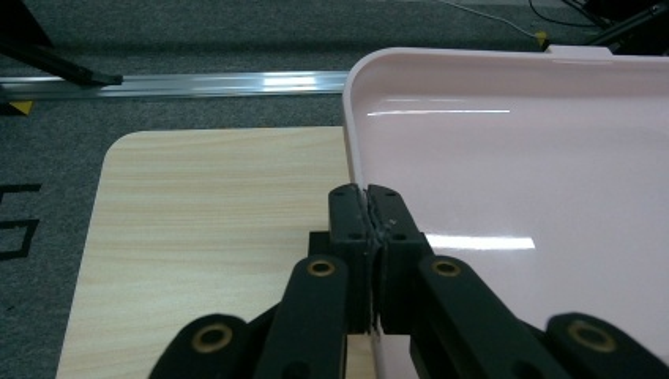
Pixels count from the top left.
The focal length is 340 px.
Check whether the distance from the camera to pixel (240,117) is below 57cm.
no
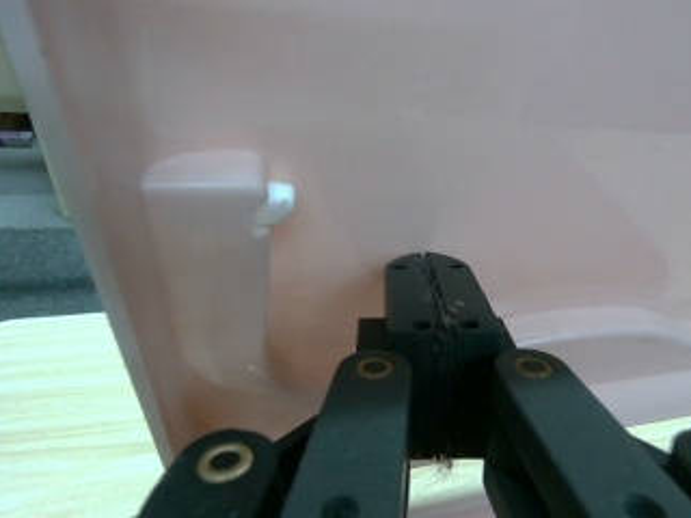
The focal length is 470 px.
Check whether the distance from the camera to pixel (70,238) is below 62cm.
no
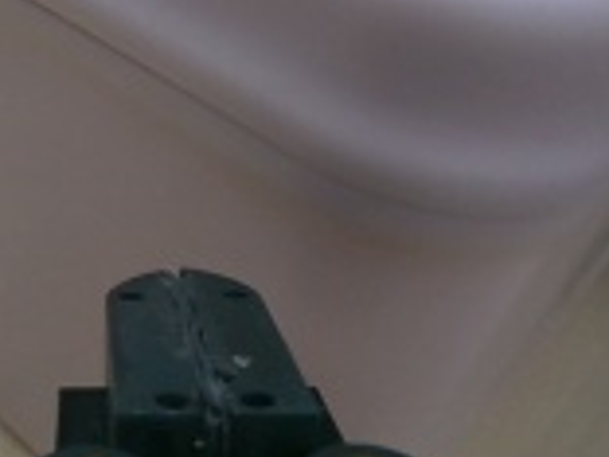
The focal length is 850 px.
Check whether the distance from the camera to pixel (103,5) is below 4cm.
no
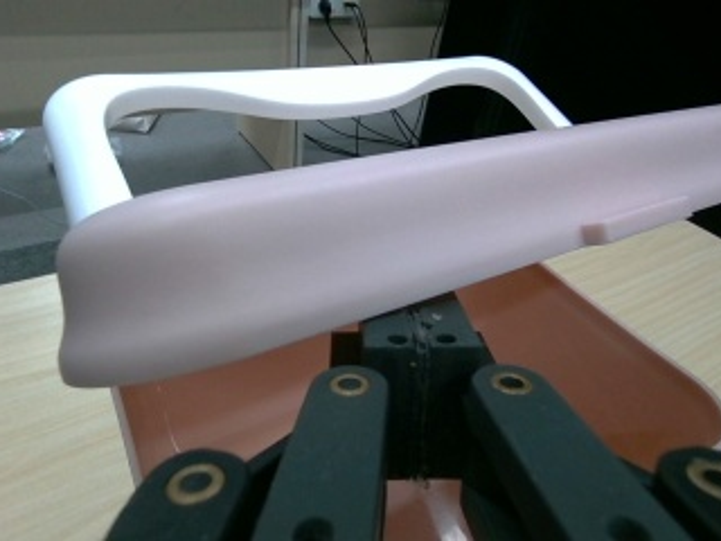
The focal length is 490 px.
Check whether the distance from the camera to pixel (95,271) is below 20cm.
yes
